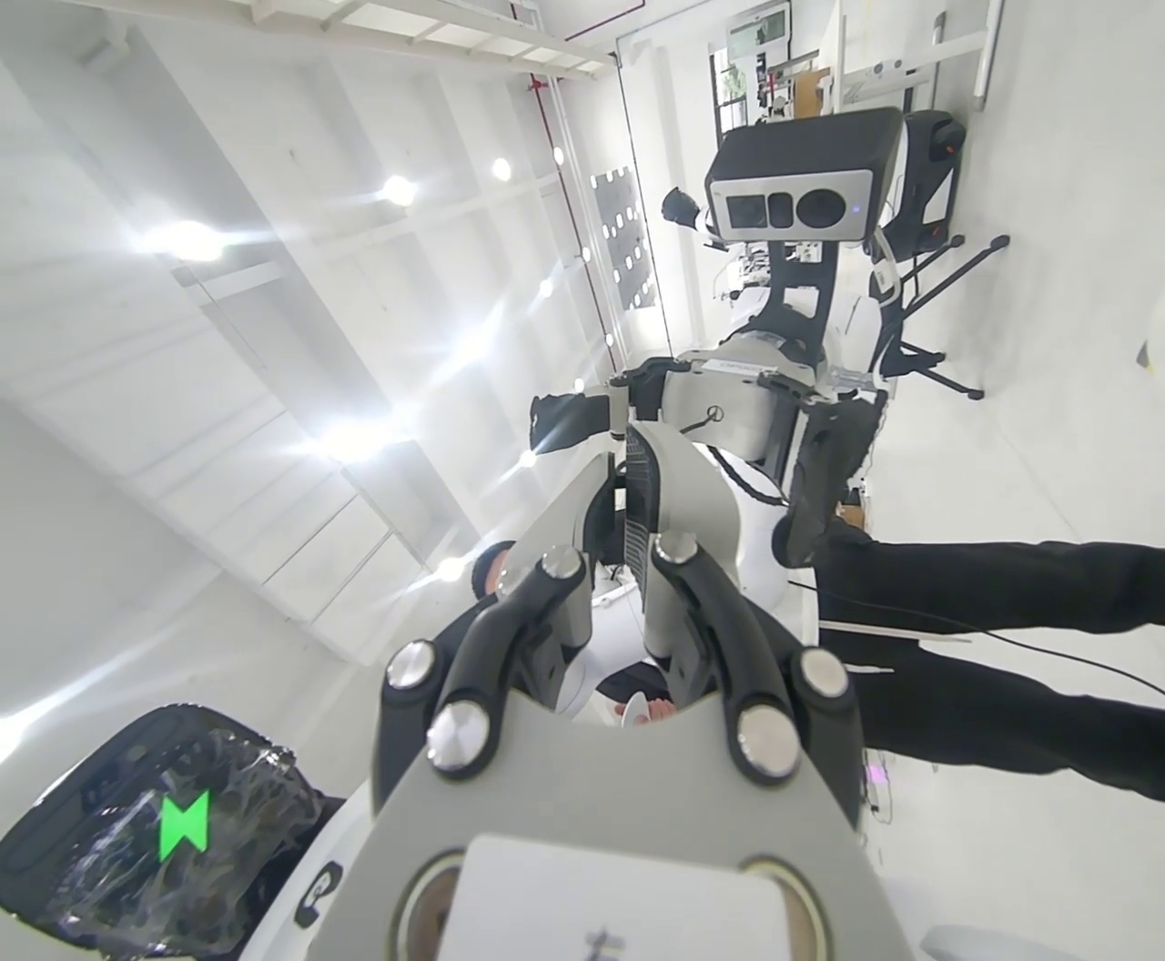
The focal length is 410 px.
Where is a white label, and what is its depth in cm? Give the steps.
Location: (528, 899)
Endpoints: (454, 898), (781, 898)
Size in pixels = 781 - 454 = 327 px
Real size: about 3.6 cm
Distance = focal length * real size / size in pixels = 410 * 3.6 / 327 = 4.5 cm
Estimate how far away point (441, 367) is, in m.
3.871
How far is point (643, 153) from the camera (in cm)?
549.3
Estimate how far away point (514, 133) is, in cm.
474.0
